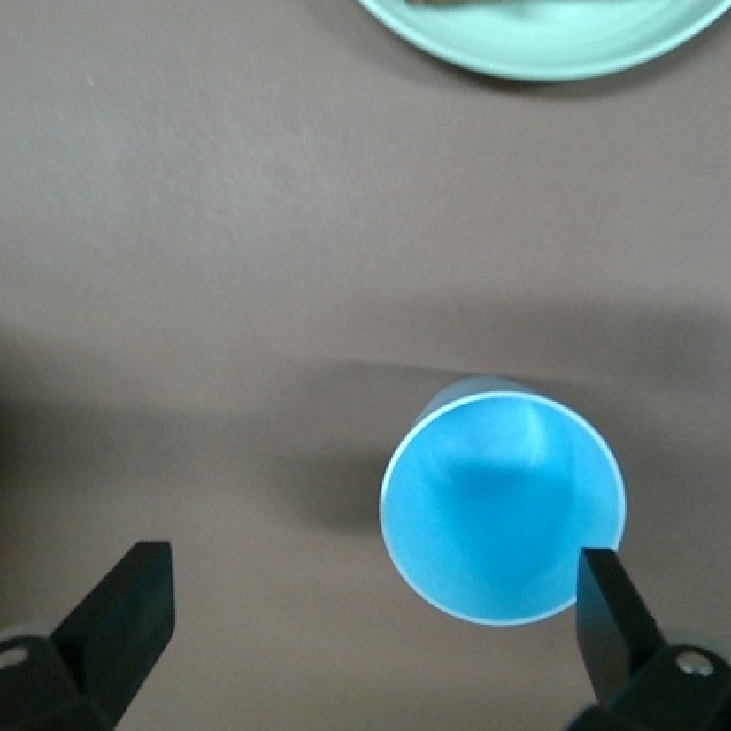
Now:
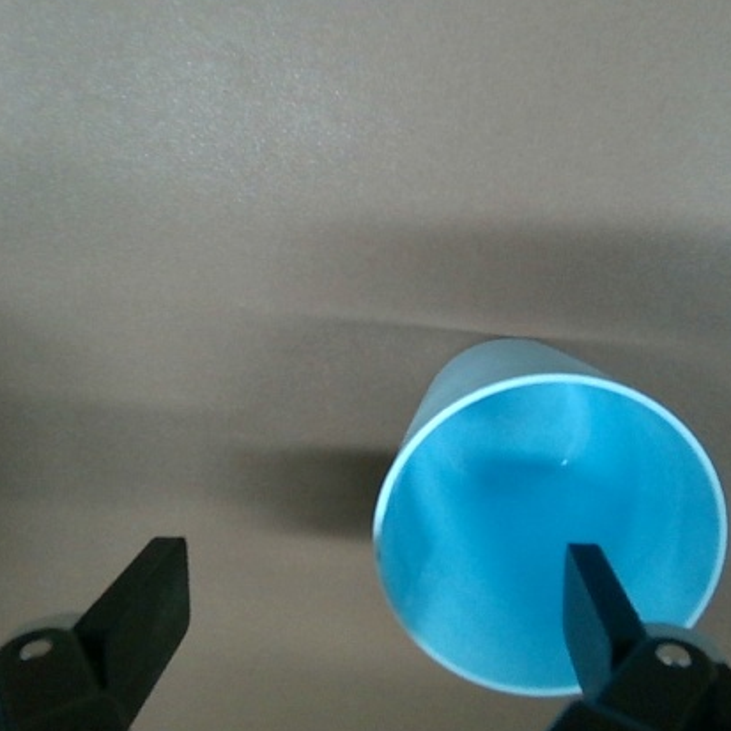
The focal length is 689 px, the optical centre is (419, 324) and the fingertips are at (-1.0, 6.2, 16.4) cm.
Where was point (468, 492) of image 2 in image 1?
[452, 495]
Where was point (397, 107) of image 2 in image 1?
[399, 203]
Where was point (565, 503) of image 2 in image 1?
[526, 501]
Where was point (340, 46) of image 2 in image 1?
[358, 160]
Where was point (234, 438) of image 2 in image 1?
[270, 451]
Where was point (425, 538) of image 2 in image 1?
[417, 519]
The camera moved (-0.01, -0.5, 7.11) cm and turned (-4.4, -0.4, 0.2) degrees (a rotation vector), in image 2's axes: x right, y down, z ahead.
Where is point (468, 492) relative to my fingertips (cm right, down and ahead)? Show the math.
Match in image 1: (452, 495)
Lens distortion: small
Corrected for the turn = (452, 495) rotated by (4.4, 0.4, -0.2) degrees = (457, 440)
Disparity in y = 440 - 492 = -52 px
Pixels from centre = 440 - 324 = 116 px
Depth = (focal length · move down - pixels from centre · move ahead) / disparity = (689 · (-0.5) - 116 · 7.11) / (-52) = (-344.5 - 824.76) / (-52) = -1169.26 / (-52) = 22.5 cm
Right of the camera = (x - centre x) · depth / focal length = (468 - 419) · 22.5 / 689 = 1.6 cm
Down from the camera = (y - centre y) · depth / focal length = (492 - 324) · 22.5 / 689 = 5.5 cm
Offset = (right, down, depth) - fingertips = (1.6, 5.5, 22.5) - (-1.0, 6.2, 16.4) = (2.6, -0.7, 6.1) cm
Would closing now pinch that exact spot? no
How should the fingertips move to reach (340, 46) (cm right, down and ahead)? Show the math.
Match in image 1: (358, 160)
Lens distortion: small
Corrected for the turn = (358, 160) rotated by (4.4, 0.4, -0.2) degrees = (361, 103)
Disparity in y = 103 - 46 = 57 px
Pixels from centre = 103 - 324 = -221 px
Depth = (focal length · move down - pixels from centre · move ahead) / disparity = (689 · (-0.5) - (-221) · 7.11) / 57 = (-344.5 - (-1571.31)) / 57 = 1226.81 / 57 = 21.5 cm
Right of the camera = (x - centre x) · depth / focal length = (340 - 419) · 21.5 / 689 = -2.5 cm
Down from the camera = (y - centre y) · depth / focal length = (46 - 324) · 21.5 / 689 = -8.7 cm
Offset = (right, down, depth) - fingertips = (-2.5, -8.7, 21.5) - (-1.0, 6.2, 16.4) = (-1.5, -14.9, 5.1) cm
Would closing now pinch that exact spot? no
